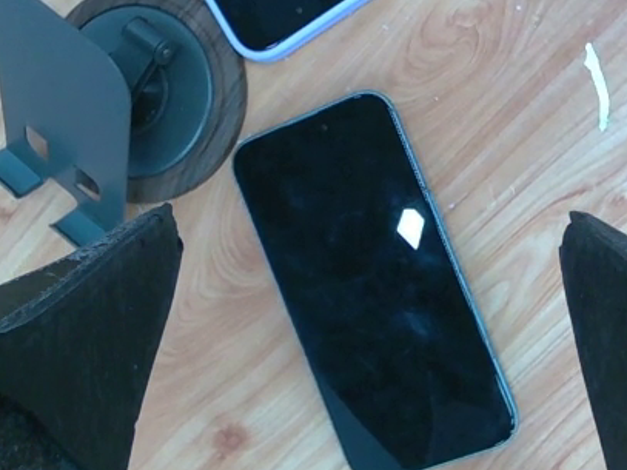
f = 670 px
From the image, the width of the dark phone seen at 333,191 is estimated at 7 centimetres.
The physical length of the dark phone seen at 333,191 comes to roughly 14 centimetres.
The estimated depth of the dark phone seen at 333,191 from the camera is 26 centimetres.
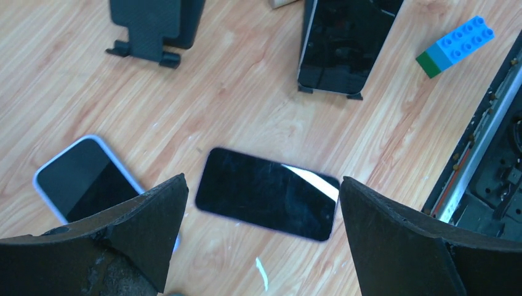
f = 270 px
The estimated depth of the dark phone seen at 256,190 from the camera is 28 centimetres.
